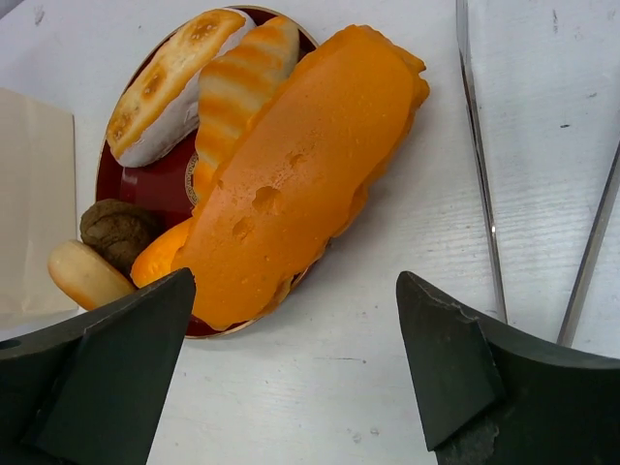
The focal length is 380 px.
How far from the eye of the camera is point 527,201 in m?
0.234

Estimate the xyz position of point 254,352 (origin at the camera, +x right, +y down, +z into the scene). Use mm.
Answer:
(-48, 97, 324)

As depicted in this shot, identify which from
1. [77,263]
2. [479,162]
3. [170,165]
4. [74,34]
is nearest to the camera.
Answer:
[479,162]

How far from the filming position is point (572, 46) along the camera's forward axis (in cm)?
23.0

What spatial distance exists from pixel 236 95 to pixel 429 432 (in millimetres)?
231

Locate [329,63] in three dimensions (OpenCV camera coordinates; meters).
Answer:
(0.012, -0.105, 0.227)

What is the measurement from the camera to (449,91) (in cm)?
26.4

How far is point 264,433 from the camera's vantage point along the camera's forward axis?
311 millimetres

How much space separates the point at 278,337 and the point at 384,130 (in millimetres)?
184

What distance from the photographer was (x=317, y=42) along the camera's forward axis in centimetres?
32.2

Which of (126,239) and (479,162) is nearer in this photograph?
(479,162)

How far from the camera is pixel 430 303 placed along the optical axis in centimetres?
11.1

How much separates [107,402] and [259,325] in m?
0.238

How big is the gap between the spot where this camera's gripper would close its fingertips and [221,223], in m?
0.111

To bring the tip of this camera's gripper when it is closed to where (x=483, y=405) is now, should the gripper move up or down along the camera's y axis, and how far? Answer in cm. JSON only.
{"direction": "down", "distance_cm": 1.8}

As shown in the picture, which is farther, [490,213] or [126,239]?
[126,239]

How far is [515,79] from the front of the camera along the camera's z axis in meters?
0.244

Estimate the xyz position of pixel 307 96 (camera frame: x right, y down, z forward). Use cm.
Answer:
(-0.2, -8.6, 22.9)

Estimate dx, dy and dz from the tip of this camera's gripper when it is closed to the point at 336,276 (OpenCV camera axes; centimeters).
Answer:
(2.7, 1.3, 14.3)

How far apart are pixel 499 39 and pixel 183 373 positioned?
14.88 inches

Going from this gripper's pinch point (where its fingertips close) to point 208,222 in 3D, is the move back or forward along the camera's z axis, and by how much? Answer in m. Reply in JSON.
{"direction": "forward", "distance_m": 0.096}

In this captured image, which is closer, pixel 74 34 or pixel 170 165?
pixel 170 165

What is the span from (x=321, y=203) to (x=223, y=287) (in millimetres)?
85

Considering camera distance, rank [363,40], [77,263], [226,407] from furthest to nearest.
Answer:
[226,407], [77,263], [363,40]

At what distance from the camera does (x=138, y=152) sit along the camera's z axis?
377mm

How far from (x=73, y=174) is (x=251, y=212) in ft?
1.189

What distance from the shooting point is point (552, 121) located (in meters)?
0.231
